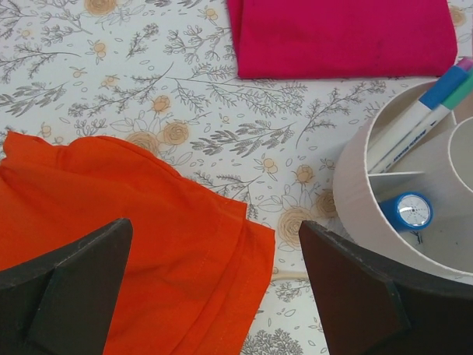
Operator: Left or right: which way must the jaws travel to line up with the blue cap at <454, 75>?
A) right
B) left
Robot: A
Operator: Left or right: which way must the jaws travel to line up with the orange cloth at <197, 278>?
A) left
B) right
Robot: A
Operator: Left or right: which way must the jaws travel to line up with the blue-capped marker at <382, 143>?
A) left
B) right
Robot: B
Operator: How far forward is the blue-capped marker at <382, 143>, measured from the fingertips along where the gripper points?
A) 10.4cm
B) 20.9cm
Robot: A
